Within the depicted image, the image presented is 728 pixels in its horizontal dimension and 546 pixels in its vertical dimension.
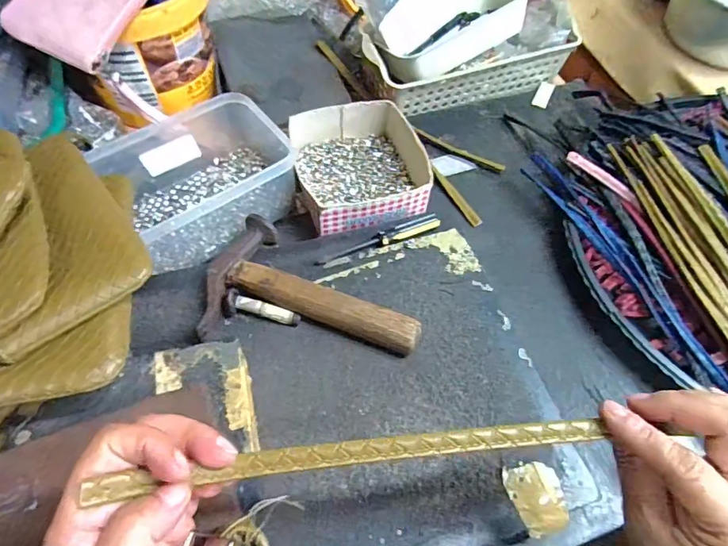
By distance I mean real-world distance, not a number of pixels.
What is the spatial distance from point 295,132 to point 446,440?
15.25 inches

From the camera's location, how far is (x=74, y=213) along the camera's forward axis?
35.9cm

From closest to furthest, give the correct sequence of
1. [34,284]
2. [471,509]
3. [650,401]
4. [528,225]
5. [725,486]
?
[725,486] → [650,401] → [34,284] → [471,509] → [528,225]

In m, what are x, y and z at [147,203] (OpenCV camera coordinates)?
(-0.237, -0.076, 0.516)

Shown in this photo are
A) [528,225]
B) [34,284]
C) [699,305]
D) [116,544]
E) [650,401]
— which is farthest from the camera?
[528,225]

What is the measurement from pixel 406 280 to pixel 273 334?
13.8 centimetres

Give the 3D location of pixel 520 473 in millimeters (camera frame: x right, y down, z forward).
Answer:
(124, 158, 371)

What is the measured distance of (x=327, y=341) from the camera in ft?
1.396

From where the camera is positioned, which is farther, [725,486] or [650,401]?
[650,401]

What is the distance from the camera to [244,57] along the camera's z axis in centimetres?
63.3

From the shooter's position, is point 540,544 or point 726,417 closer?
point 726,417

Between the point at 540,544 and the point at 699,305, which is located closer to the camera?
the point at 540,544

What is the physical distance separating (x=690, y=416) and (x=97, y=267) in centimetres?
36.3

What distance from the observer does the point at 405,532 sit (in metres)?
0.346

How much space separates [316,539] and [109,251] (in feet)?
0.836

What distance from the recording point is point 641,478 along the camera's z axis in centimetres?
23.2

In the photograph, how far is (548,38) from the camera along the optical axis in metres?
0.609

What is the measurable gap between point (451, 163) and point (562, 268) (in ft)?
0.596

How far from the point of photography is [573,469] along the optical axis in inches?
14.71

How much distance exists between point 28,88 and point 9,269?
0.333 meters

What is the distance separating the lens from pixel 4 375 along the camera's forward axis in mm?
297

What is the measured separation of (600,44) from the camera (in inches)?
30.15

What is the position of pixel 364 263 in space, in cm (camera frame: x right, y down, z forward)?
(0.0, -0.9, 47.1)
